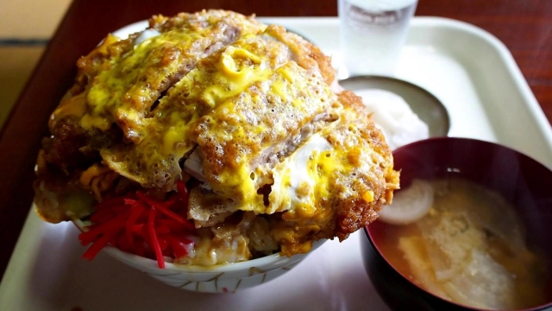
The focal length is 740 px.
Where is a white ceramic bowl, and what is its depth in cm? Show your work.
Pixel: (212, 273)
Edges: (74, 223), (317, 247)
Size in the image = sqrt((317 - 74)^2 + (247 - 223)^2) = 244 px
Real size: about 14.6 cm
Depth = focal length * real size / size in the image = 740 * 14.6 / 244 = 44.3 cm
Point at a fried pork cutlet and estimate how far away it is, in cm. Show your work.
Pixel: (219, 135)
Edges: (56, 109), (390, 161)
Size in the image = sqrt((390 - 56)^2 + (161 - 109)^2) = 338 px
Real size: about 20.1 cm
Depth = focal length * real size / size in the image = 740 * 20.1 / 338 = 44.0 cm
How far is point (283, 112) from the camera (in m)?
0.43
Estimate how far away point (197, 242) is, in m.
0.43
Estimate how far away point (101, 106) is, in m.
0.44
